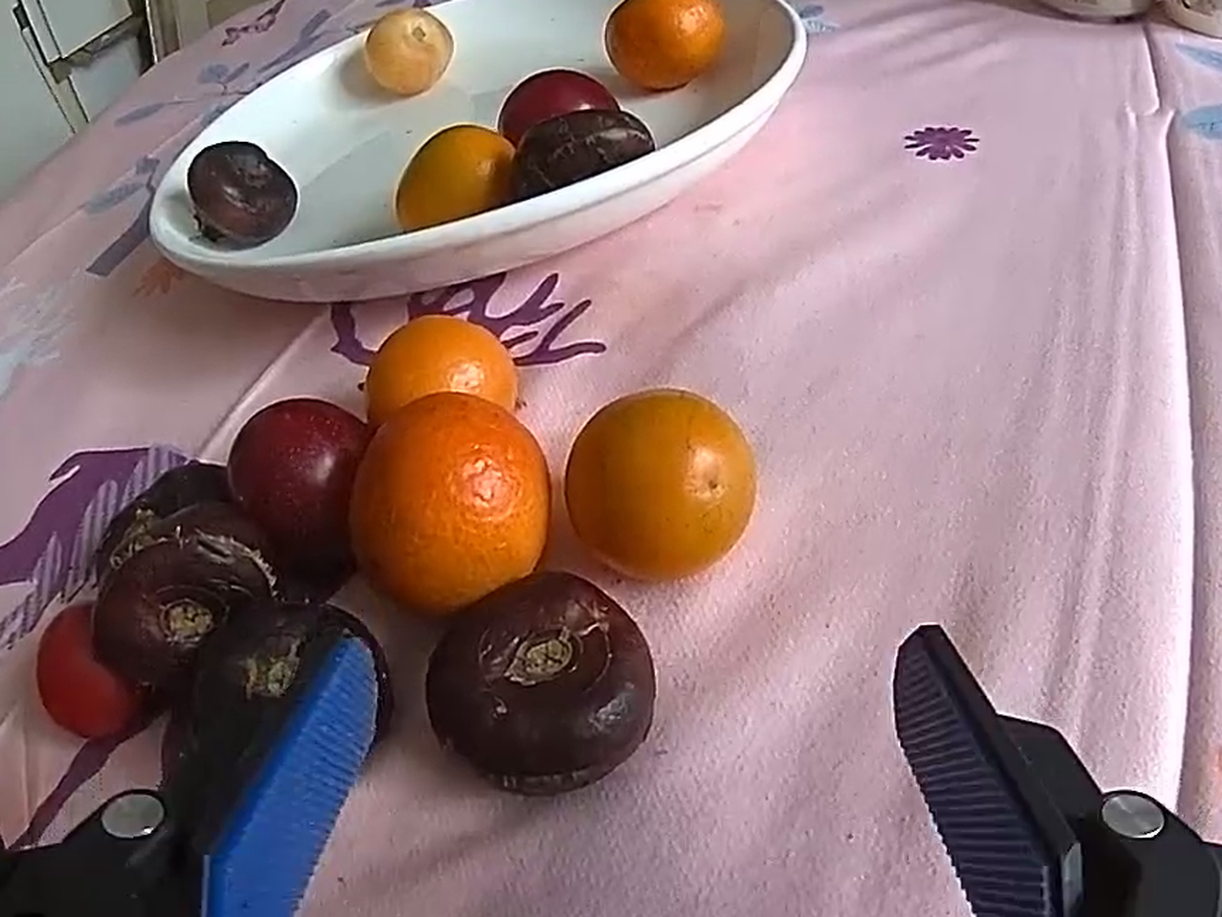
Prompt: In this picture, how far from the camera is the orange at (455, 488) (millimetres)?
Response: About 156 millimetres from the camera.

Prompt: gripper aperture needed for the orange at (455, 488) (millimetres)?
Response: My estimate is 38 millimetres.

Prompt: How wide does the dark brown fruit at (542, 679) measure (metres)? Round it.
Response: I'd put it at 0.04 metres.

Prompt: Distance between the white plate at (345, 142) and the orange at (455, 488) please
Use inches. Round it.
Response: About 10 inches, straight-line.

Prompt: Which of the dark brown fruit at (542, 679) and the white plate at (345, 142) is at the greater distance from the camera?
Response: I think the white plate.

